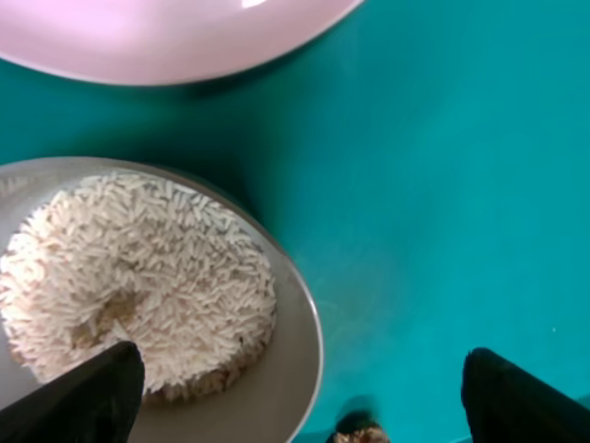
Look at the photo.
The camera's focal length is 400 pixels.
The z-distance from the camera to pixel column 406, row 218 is 16 cm.
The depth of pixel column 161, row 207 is 14 cm.
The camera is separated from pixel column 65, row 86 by 13 cm.
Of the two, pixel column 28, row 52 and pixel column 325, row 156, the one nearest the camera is pixel column 28, row 52.
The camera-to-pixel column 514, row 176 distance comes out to 16 cm.
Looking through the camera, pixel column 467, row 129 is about 15 cm away.
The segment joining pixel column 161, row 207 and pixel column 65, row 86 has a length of 5 cm.
